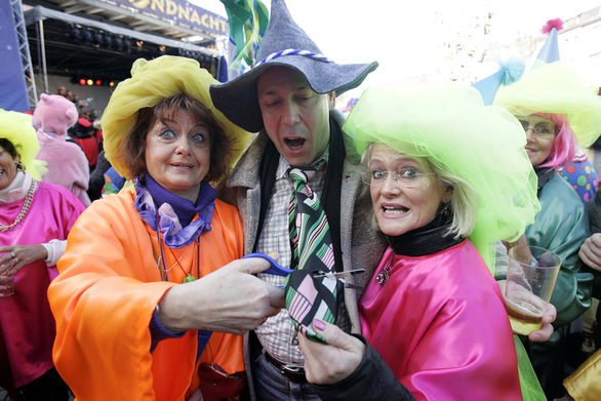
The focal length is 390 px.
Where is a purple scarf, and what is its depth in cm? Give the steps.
Pixel: (174, 211)
Opposite edges: (135, 197), (209, 224)
Span in the image = sqrt((209 - 135)^2 + (224 - 197)^2) = 79 px
True span ≈ 18.7 cm
Depth = focal length * true span / span in the image = 390 * 18.7 / 79 = 92.3 cm
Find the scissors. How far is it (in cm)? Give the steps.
Pixel: (273, 266)
Opposite edges: (248, 253), (288, 274)
Span in the image = sqrt((288 - 248)^2 + (274 - 253)^2) = 45 px
True span ≈ 8.2 cm
Depth = focal length * true span / span in the image = 390 * 8.2 / 45 = 71.1 cm
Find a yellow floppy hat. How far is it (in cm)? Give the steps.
Pixel: (151, 94)
Opposite edges: (103, 115), (217, 82)
Span in the image = sqrt((217 - 103)^2 + (115 - 82)^2) = 119 px
True span ≈ 29.7 cm
Depth = focal length * true span / span in the image = 390 * 29.7 / 119 = 97.3 cm
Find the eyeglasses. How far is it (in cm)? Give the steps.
Pixel: (398, 177)
Opposite edges: (361, 176), (435, 174)
Span in the image = sqrt((435 - 361)^2 + (176 - 174)^2) = 74 px
True span ≈ 15.6 cm
Depth = focal length * true span / span in the image = 390 * 15.6 / 74 = 82.2 cm
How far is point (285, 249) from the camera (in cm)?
96.9
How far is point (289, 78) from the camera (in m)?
0.931
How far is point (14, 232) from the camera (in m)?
1.272
